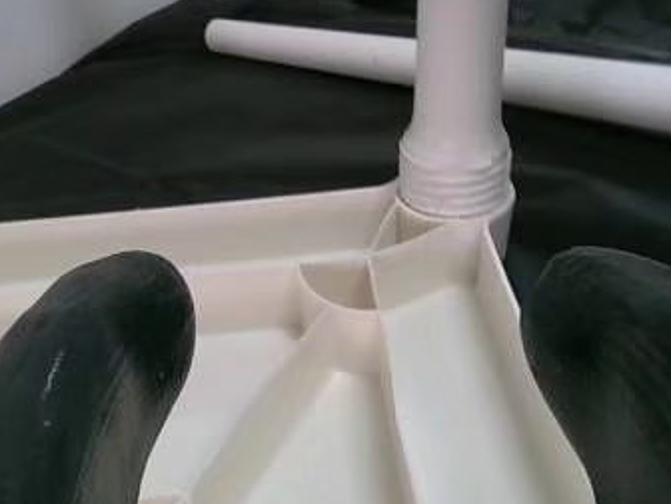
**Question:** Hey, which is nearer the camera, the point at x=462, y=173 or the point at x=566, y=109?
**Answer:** point at x=462, y=173

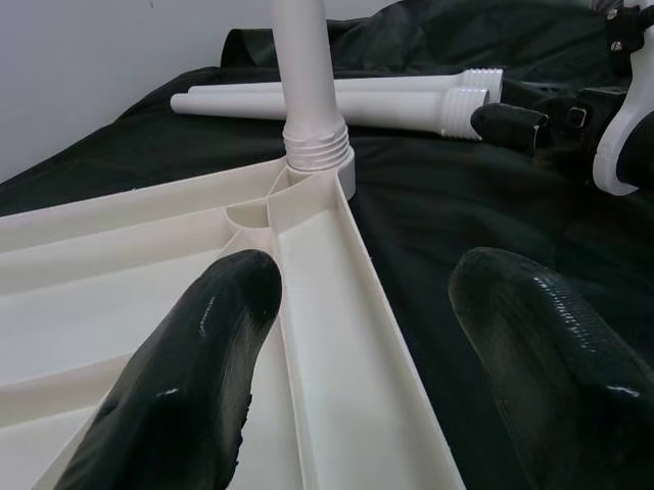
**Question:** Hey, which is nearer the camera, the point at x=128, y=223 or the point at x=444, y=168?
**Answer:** point at x=128, y=223

